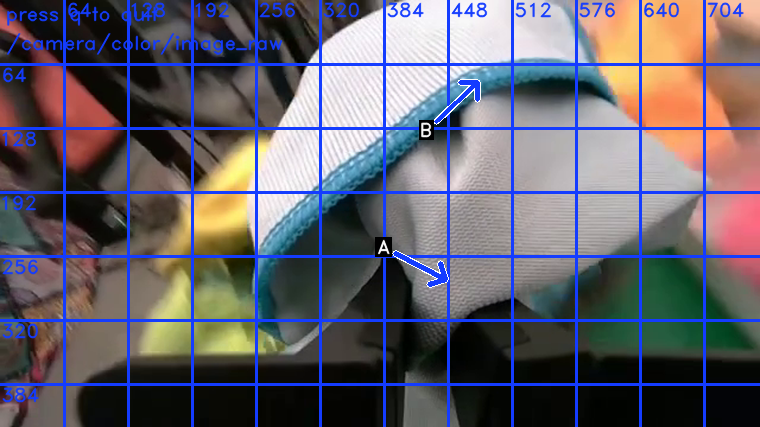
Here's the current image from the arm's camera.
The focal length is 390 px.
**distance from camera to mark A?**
78 mm

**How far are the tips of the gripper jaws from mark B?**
55 mm

